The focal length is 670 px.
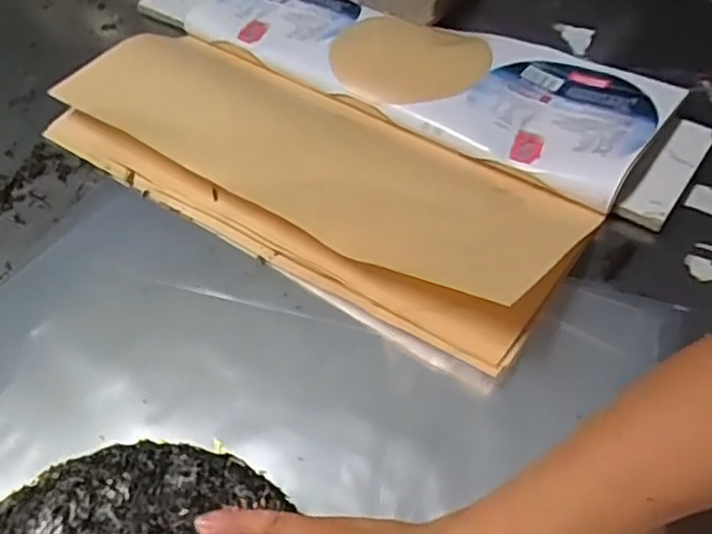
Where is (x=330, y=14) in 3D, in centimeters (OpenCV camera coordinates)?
(-2.7, -27.2, 71.8)

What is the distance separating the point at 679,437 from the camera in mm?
325

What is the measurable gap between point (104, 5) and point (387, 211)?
52.6cm

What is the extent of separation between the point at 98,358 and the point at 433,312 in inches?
9.27

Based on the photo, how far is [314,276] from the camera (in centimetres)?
49.5

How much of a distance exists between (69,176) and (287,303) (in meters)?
0.259

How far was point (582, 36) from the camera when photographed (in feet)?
2.338

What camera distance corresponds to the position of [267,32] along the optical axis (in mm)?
702

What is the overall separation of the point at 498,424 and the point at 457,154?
252 mm

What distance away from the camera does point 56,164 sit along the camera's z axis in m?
0.604

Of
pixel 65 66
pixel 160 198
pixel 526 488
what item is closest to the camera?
pixel 526 488

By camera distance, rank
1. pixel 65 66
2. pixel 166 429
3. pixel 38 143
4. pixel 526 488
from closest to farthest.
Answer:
1. pixel 526 488
2. pixel 166 429
3. pixel 38 143
4. pixel 65 66

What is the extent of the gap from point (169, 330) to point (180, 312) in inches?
0.67

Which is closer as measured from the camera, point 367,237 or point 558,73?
point 367,237

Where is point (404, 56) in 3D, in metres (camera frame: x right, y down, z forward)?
(0.049, -0.212, 0.673)

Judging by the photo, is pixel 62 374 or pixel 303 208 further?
pixel 303 208

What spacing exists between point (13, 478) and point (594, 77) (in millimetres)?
579

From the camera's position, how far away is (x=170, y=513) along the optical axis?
361 mm

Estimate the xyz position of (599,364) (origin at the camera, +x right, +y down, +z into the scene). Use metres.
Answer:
(0.165, 0.066, 0.460)

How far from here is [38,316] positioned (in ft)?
1.568

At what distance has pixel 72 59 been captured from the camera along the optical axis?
721mm

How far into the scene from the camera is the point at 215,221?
0.537m

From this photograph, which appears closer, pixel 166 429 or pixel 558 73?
pixel 166 429
